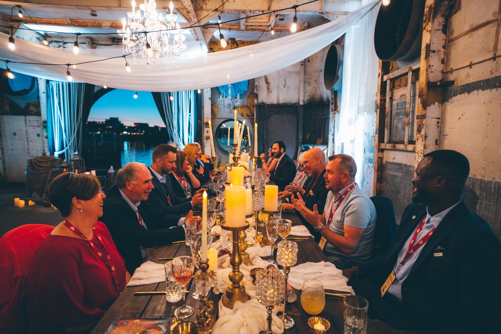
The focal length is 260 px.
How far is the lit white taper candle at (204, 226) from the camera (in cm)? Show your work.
Endpoints: (204, 190), (204, 262)
True size ~ 28.8 cm
Size in the image = 262 - 190 = 72 px
Distance from the camera = focal length * true size / size in the image = 260 * 28.8 / 72 = 104.0 cm
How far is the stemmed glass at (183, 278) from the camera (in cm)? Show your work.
Endpoints: (183, 256), (185, 318)
True size ~ 29.7 cm
Size in the image = sqrt((185 - 183)**2 + (318 - 256)**2) = 62 px
Distance from the camera = focal length * true size / size in the image = 260 * 29.7 / 62 = 124.5 cm
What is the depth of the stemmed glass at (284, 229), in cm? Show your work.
Endpoints: (283, 218), (283, 239)
True size ~ 13.7 cm
Size in the image = 239 - 218 = 21 px
Distance from the camera = focal length * true size / size in the image = 260 * 13.7 / 21 = 169.6 cm
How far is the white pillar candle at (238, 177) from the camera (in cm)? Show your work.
Endpoints: (238, 166), (237, 186)
True size ~ 15.8 cm
Size in the image = sqrt((238 - 237)**2 + (186 - 166)**2) = 20 px
Distance from the camera = focal length * true size / size in the image = 260 * 15.8 / 20 = 205.4 cm
